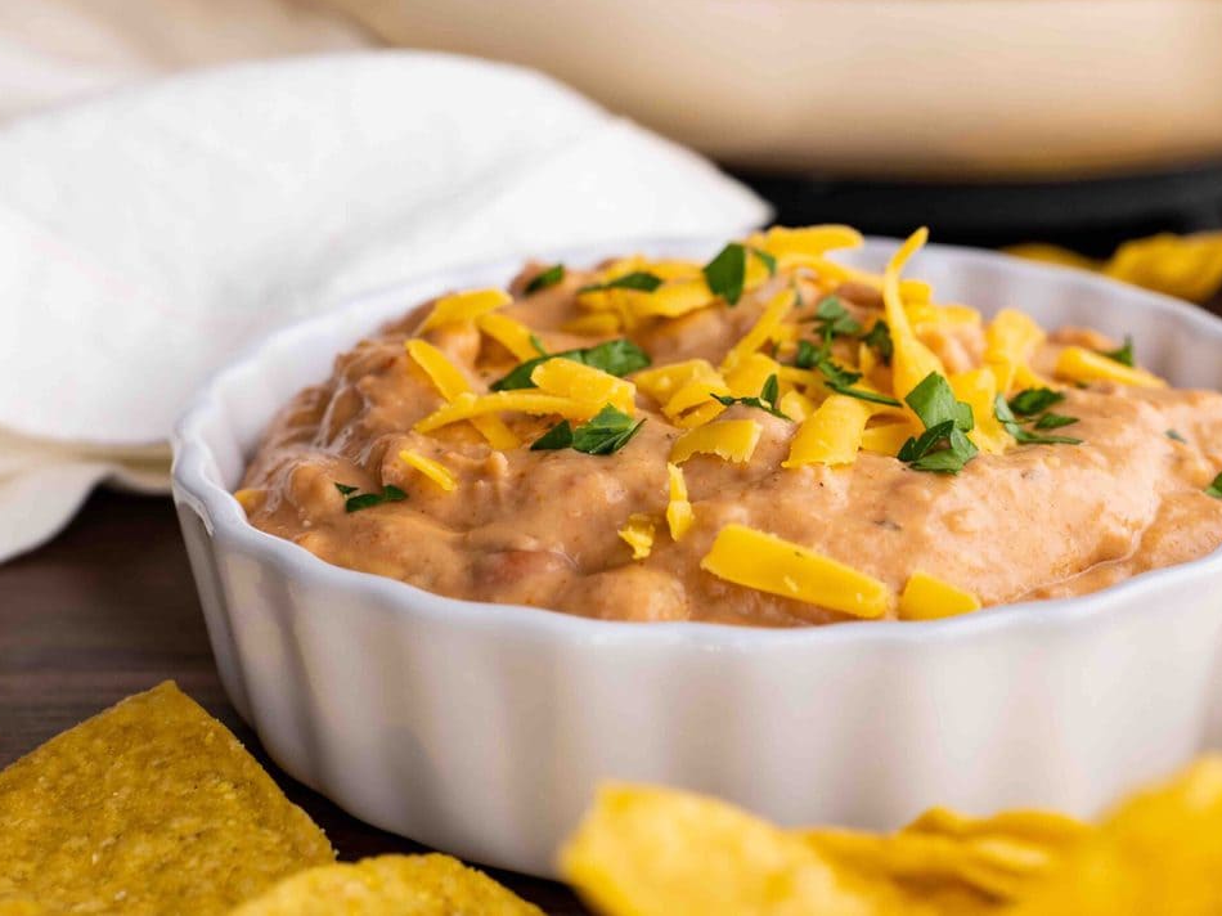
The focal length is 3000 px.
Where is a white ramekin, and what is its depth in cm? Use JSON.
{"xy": [751, 696], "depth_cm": 30.9}
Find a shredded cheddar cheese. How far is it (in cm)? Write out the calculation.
Pixel: (794, 571)
Endpoints: (711, 547), (888, 604)
Apparent size = sqrt((888 - 711)^2 + (604 - 547)^2) = 186 px
True size ≈ 1.9 cm
Depth = focal length * true size / apparent size = 3000 * 1.9 / 186 = 30.6 cm
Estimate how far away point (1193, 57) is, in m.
0.46
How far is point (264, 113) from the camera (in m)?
0.44
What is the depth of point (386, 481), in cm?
33.7
